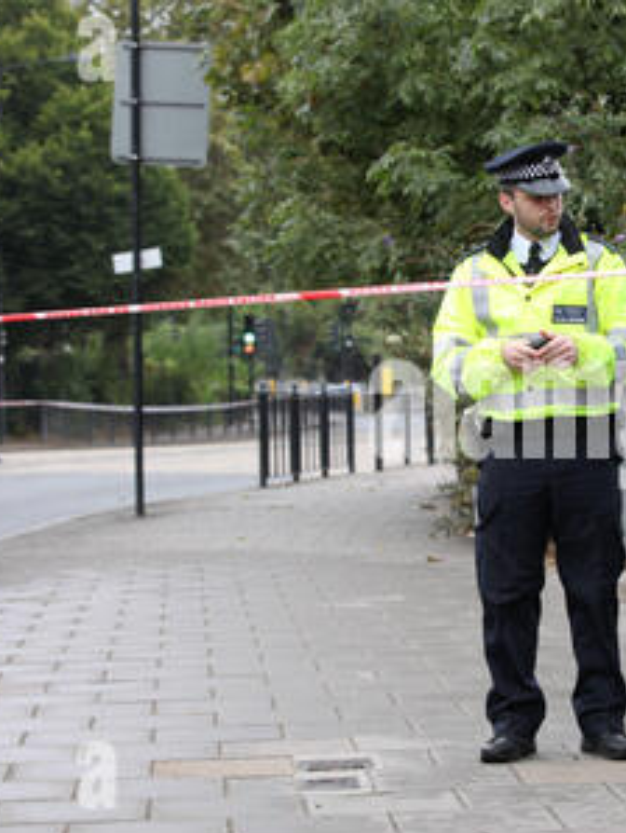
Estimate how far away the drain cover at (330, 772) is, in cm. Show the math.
Edges: (296, 774), (371, 774)
True size ≈ 22.1 cm
Apparent size = 371 - 296 = 75 px
Focal length ≈ 1830 px
Depth = focal length × true size / apparent size = 1830 × 22.1 / 75 = 539.2 cm
